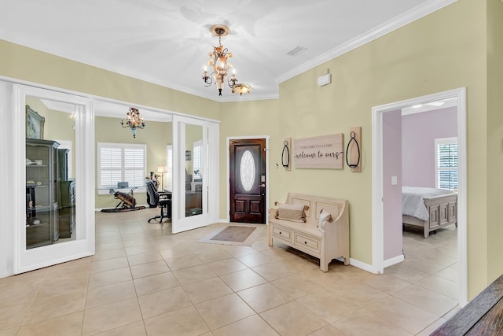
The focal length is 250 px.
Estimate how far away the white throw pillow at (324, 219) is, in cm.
342.8
